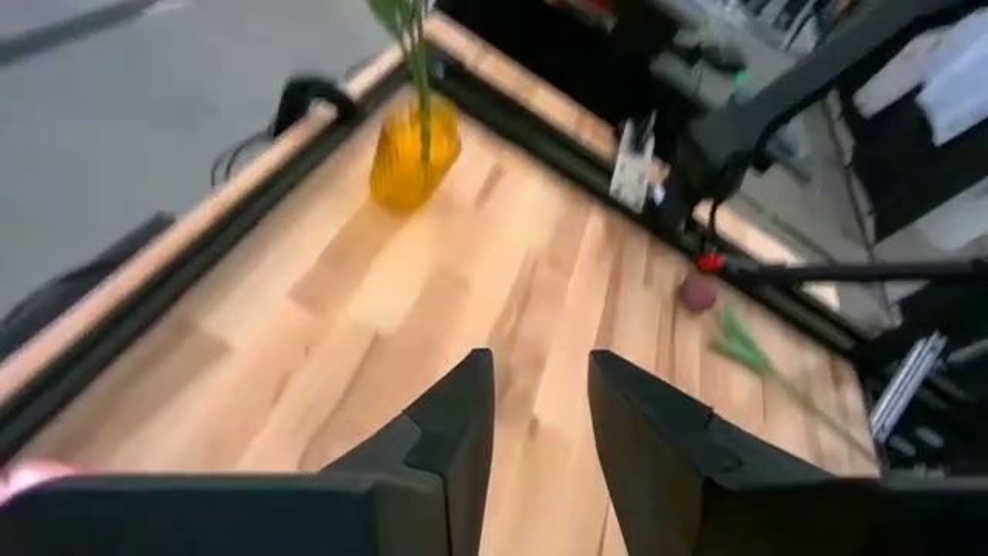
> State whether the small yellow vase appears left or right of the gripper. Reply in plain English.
Pretty sure it's left.
